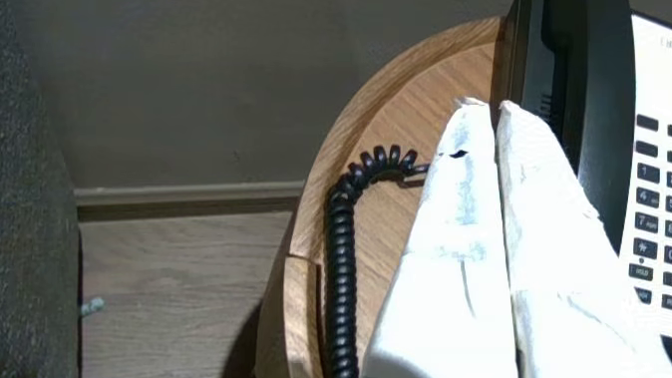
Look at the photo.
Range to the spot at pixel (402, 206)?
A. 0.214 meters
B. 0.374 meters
B
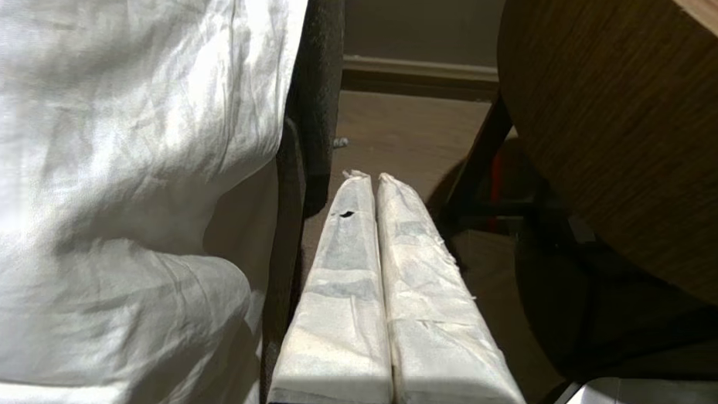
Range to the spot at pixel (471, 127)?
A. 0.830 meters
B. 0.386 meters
A
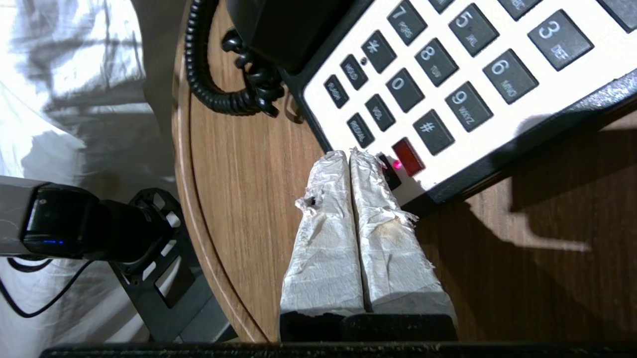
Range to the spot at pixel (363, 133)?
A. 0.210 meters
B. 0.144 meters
B
